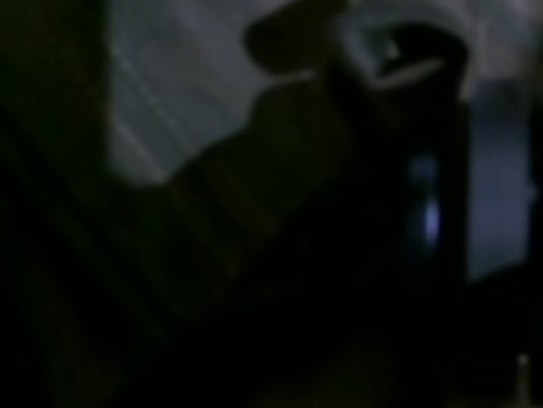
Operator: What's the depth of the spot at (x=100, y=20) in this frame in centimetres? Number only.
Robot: 13.4
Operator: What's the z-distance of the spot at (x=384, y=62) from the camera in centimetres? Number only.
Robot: 12.2
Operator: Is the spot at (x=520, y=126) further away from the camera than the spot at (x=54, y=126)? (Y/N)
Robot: N
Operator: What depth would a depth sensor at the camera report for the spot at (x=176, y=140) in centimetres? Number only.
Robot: 13.3
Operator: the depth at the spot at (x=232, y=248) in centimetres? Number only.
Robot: 13.2
